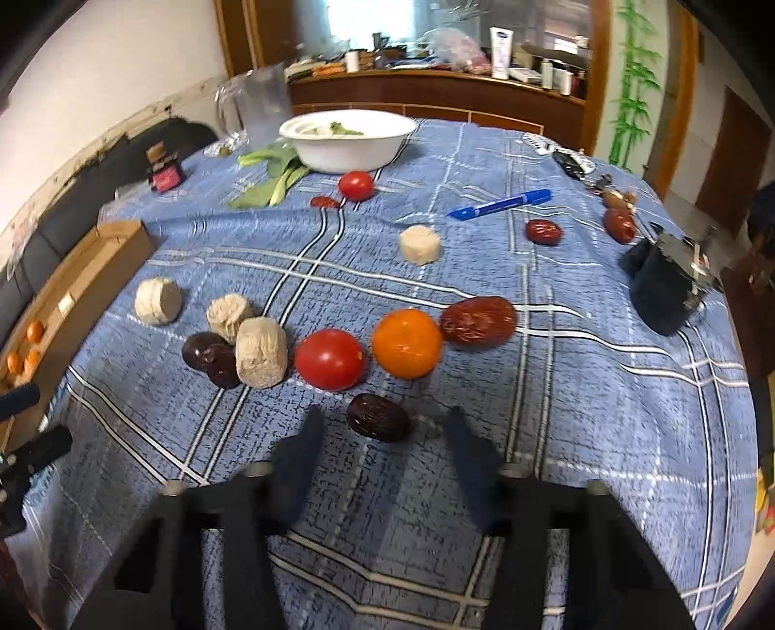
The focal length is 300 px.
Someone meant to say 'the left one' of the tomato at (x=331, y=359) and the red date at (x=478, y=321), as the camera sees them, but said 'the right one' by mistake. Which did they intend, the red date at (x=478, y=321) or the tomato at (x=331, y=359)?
the tomato

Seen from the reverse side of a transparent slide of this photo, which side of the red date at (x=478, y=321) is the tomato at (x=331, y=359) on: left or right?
right

